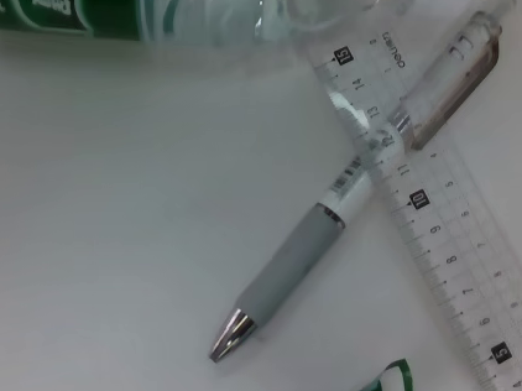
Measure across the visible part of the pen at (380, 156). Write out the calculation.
Actual size ≈ 13.6 cm
Endpoints: (212, 345), (499, 24)
Size in pixels = √((499 − 212)² + (345 − 24)²) = 431 px
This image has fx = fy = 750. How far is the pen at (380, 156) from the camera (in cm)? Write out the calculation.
Depth = focal length × actual size / size in pixels = 750 × 13.6 / 431 = 23.7 cm
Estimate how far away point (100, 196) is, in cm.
23.4
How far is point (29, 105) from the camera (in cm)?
24.1
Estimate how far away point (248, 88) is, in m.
0.243
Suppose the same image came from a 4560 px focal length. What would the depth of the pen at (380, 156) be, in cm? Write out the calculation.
Depth = focal length × actual size / size in pixels = 4560 × 13.6 / 431 = 143.9 cm
